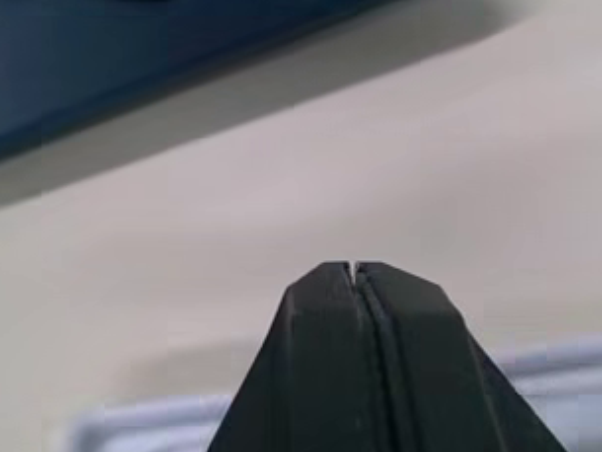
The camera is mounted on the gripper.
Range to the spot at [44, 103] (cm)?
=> 18.4 cm from the camera.
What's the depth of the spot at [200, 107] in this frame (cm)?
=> The spot at [200, 107] sits about 22.0 cm away.
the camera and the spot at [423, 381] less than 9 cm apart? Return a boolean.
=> true
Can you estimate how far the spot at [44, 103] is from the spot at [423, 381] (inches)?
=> Roughly 5.6 in.
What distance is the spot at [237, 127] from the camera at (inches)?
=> Close to 8.5 in.
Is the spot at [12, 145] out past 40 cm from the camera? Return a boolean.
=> false
